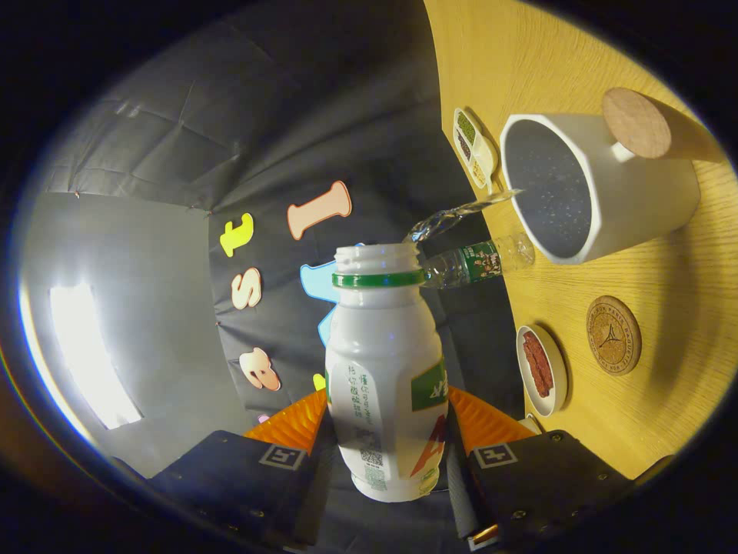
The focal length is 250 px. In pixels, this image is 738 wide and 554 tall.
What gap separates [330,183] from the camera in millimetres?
881

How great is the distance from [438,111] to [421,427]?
3.082ft

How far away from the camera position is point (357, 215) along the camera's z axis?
84.4 centimetres

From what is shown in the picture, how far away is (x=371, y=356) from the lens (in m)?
0.085

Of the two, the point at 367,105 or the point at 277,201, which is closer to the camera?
the point at 367,105

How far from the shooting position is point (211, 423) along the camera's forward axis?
121.1 centimetres

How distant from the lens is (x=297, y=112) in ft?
2.153

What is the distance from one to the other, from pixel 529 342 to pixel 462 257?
7.72 inches

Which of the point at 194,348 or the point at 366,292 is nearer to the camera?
the point at 366,292

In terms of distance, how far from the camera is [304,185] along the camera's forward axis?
3.018 feet

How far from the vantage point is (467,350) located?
0.676 m

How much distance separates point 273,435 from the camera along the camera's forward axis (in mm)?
78

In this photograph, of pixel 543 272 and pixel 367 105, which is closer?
pixel 543 272

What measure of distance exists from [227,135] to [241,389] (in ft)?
4.370

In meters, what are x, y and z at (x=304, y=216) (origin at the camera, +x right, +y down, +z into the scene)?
(-0.252, -0.265, 0.924)

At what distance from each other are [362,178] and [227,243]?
0.773 m

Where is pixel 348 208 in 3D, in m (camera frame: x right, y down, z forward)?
(-0.074, -0.275, 0.850)

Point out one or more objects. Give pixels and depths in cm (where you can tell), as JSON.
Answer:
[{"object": "wooden desk", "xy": [687, 292]}, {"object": "bottle", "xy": [386, 362], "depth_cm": 8.4}, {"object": "coaster", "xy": [613, 335]}, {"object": "creased black cloth wall", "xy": [264, 115], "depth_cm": 63.1}, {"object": "cup", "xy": [591, 185], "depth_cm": 4.2}, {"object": "pale grey panel", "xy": [149, 261]}]
